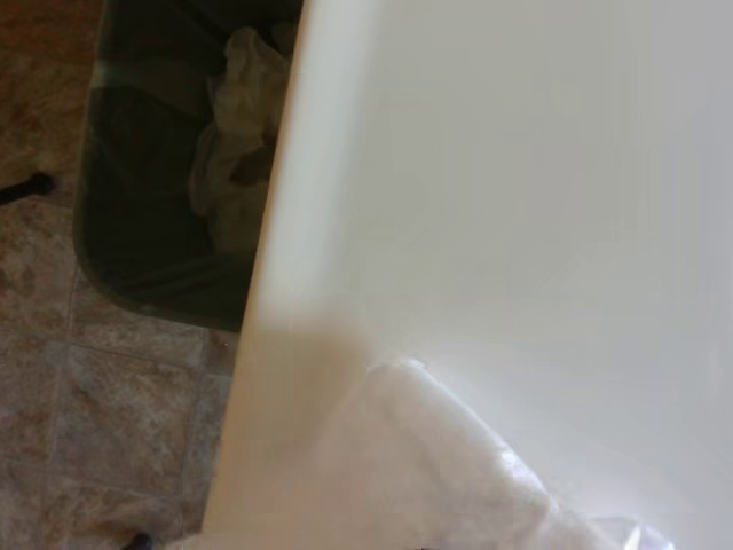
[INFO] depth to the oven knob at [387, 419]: Oven knob not visible.
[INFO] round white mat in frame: No.
